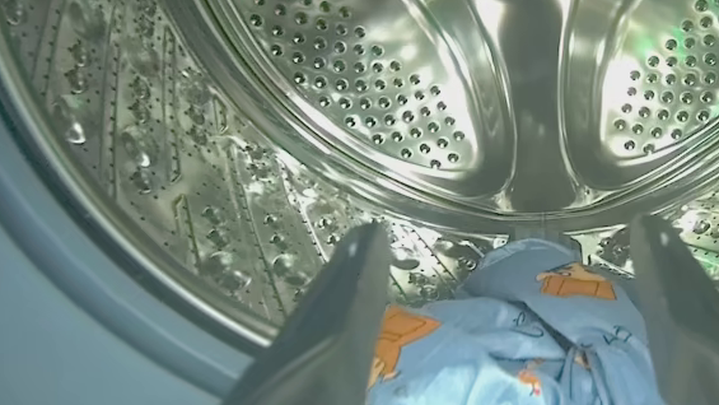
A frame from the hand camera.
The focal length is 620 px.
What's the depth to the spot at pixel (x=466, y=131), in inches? About 19.6 inches.
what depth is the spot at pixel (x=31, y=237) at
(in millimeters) 213 millimeters from the camera.
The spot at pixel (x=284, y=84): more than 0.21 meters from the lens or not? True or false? True
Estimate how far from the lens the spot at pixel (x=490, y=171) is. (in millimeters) 508 millimeters from the camera.
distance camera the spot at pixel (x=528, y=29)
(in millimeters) About 437 millimeters.
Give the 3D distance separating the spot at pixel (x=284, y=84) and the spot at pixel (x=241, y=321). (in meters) Around 0.282 meters.
